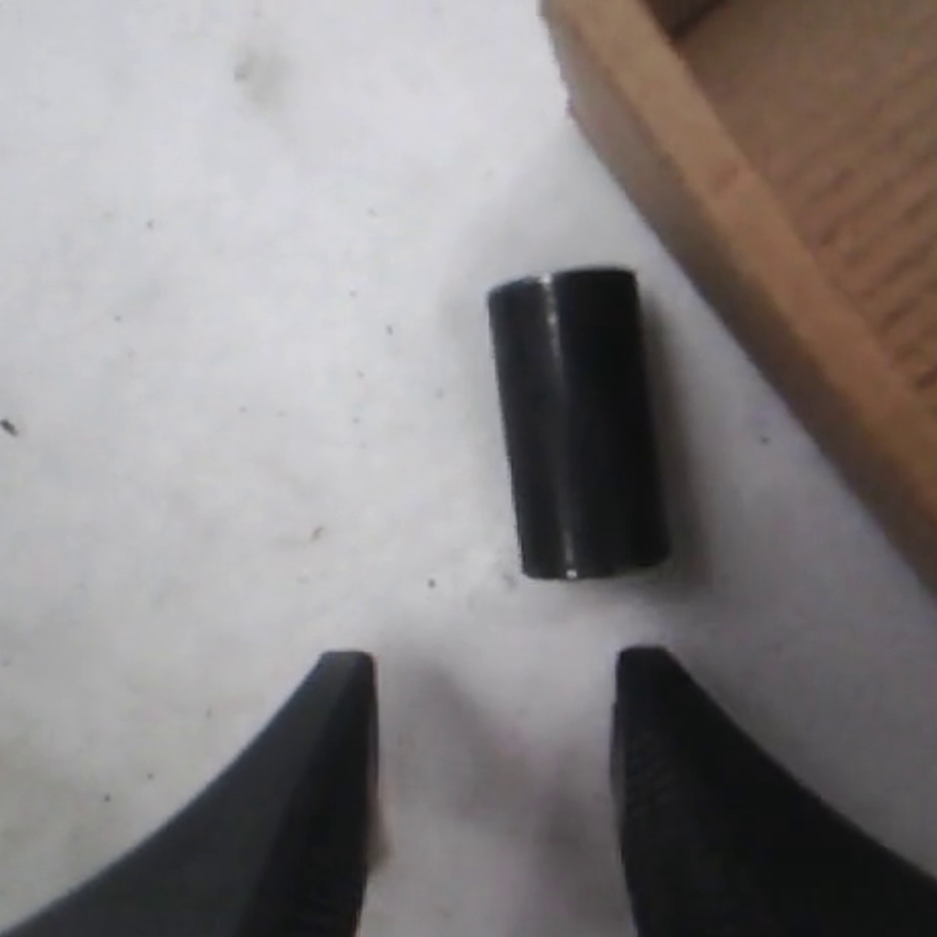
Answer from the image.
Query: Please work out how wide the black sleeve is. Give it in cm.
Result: 1.7
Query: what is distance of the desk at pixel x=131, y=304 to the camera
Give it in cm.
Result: 12.8
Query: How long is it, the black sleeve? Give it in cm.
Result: 3.4
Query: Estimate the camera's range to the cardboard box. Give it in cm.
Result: 8.3
